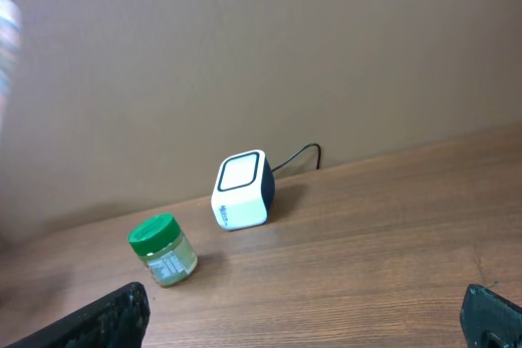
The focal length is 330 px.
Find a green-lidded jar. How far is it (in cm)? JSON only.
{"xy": [160, 244], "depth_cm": 42.8}
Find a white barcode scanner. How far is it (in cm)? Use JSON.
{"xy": [244, 185], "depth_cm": 52.4}
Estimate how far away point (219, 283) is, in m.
0.42
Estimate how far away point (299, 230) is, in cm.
47.7
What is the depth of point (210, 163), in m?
0.69
